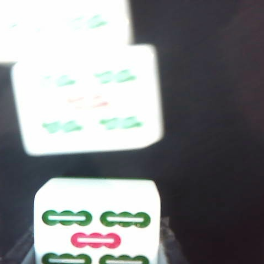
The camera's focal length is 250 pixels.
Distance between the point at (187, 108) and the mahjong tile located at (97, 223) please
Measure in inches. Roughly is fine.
roughly 2 in
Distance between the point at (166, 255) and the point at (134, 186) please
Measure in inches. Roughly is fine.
roughly 1 in
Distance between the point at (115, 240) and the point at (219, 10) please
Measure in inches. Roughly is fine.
roughly 4 in
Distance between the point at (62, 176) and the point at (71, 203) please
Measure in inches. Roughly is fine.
roughly 1 in
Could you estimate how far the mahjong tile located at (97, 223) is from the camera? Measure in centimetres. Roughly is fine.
roughly 9 cm
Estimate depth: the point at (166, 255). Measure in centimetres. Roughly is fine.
roughly 8 cm
